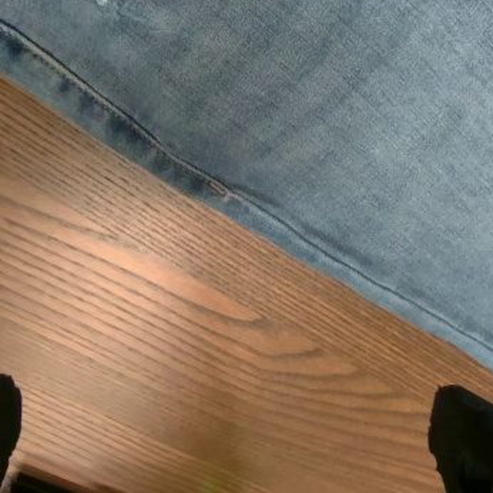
Side offset from my fingertips to the denim? Give it in cm. No need to be exact. Number only. Positive means left.
-8
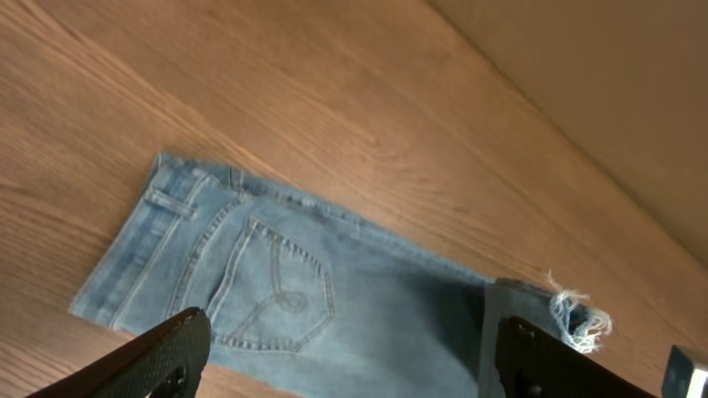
Side offset from my fingertips to the back pocket? Give it in cm. No need to be exact. Number only. Positive means left.
10
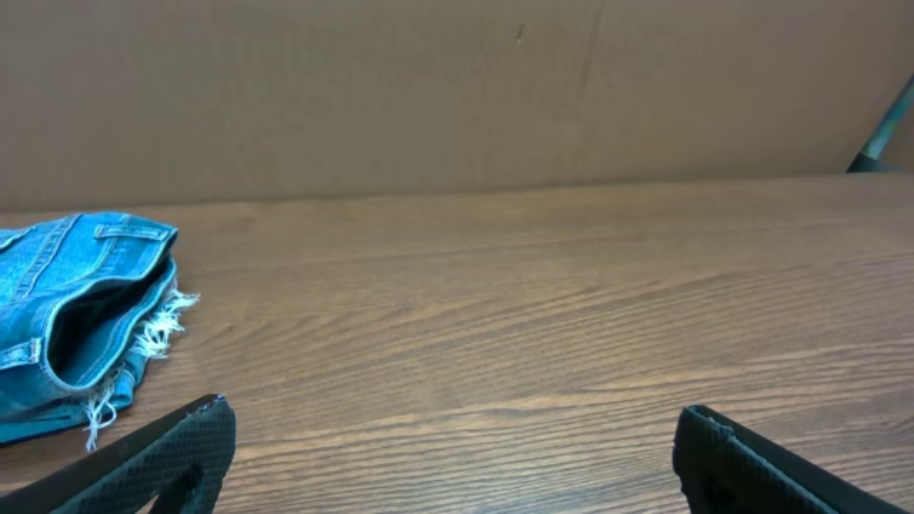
Side offset from my fingertips to the denim? Give it in cm. No need to be exact. Number only. Use signs: + is left.
24
